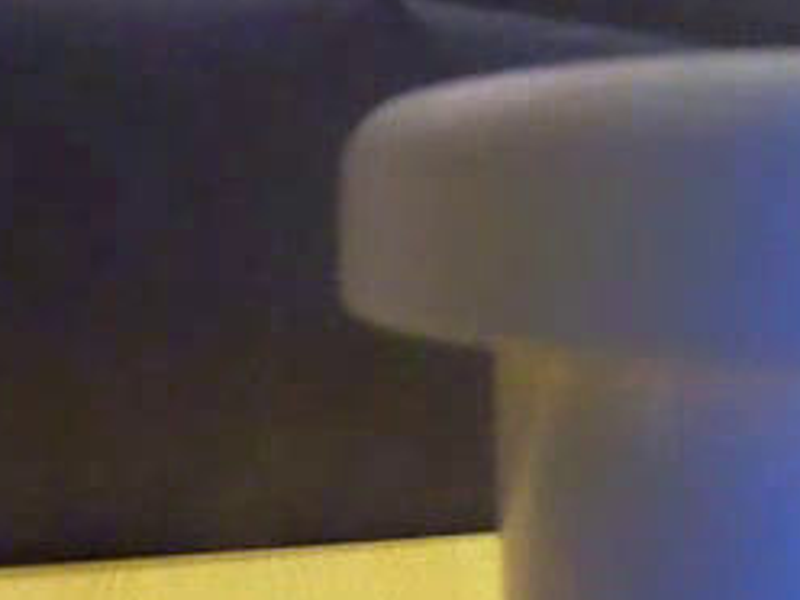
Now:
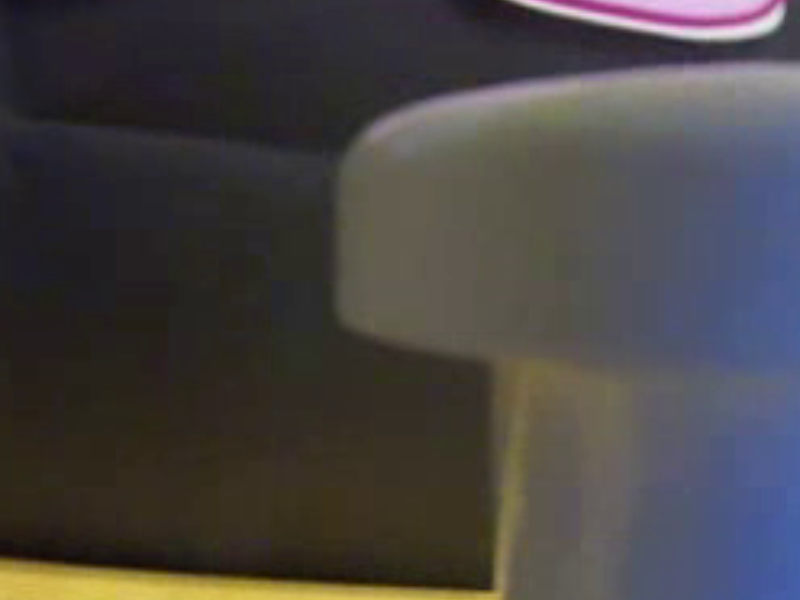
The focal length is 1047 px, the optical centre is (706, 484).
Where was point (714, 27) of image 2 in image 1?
out of view
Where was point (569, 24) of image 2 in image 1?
out of view
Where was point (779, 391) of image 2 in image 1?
on the gripper
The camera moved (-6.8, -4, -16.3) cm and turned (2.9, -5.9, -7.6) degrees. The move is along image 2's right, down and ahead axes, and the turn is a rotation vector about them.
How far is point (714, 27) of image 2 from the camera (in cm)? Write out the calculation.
In image 1: out of view, so can't triangulate
Depth by eye ≈ 41.5 cm
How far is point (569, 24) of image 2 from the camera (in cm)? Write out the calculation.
In image 1: out of view, so can't triangulate
Depth by eye ≈ 39.4 cm
